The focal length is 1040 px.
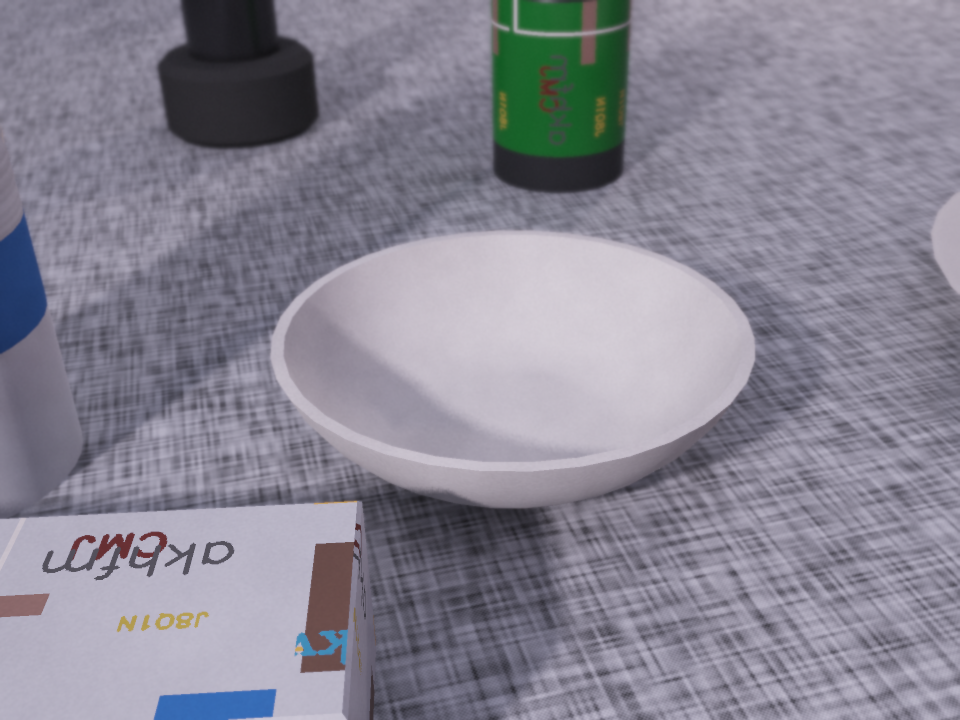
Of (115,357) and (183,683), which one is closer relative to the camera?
(183,683)

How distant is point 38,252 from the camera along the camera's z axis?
1.218ft

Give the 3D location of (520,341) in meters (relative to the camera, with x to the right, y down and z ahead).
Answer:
(0.011, -0.005, 0.296)

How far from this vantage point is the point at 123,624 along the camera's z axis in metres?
0.16

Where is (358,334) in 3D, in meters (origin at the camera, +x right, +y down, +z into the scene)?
(-0.033, -0.007, 0.281)

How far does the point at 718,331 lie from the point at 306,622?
0.459ft

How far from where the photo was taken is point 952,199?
338 millimetres

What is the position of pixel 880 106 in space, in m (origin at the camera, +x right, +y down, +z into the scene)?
(0.189, -0.120, 0.494)

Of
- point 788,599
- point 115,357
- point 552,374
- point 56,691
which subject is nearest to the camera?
point 56,691

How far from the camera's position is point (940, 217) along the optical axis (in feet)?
1.07

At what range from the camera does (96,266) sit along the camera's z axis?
36.1 cm

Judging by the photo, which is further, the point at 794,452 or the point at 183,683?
the point at 794,452

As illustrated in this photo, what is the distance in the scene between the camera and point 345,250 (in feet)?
1.21

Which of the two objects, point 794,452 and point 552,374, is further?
point 552,374

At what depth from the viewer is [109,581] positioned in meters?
0.17

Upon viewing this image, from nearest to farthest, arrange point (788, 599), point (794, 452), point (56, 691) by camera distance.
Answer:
point (56, 691)
point (788, 599)
point (794, 452)

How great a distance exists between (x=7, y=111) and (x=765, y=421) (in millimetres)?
415

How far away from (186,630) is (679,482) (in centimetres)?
13.0

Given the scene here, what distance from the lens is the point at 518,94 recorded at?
0.40 meters

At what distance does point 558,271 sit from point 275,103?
208 mm

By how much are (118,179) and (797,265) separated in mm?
272

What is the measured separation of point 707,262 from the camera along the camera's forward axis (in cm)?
35.4

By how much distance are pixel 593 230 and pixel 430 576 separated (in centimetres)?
18.7
